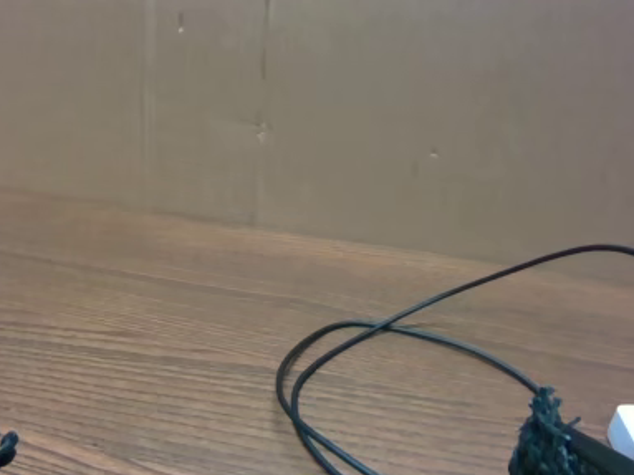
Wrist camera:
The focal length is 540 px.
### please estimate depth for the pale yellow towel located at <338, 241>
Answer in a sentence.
There isn't a pale yellow towel in this view.

